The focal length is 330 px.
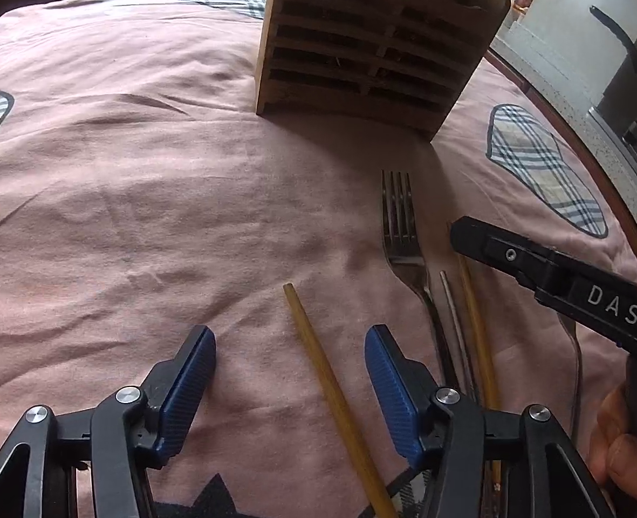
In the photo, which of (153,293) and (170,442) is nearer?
(170,442)

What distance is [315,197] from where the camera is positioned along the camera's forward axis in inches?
6.72

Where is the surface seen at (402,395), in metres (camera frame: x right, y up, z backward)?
(0.023, -0.037, -0.083)

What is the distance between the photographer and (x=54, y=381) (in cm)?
8.6

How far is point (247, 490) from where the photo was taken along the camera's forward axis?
9.3 cm

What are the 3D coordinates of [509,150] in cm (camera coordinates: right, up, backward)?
(19.4, 10.6, -28.2)

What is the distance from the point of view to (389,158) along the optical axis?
20.8 centimetres

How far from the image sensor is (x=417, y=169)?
8.36 inches

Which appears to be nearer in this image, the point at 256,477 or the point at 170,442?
the point at 170,442

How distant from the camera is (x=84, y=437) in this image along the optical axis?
59mm

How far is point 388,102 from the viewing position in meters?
0.21

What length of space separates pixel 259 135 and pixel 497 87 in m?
0.39

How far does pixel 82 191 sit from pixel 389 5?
0.633 ft

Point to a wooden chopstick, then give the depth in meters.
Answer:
(341, 416), 0.115 meters

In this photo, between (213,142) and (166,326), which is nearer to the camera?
(166,326)

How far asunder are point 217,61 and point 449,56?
173mm

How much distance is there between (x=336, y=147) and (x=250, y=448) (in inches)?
6.69

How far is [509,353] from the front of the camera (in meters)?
0.15
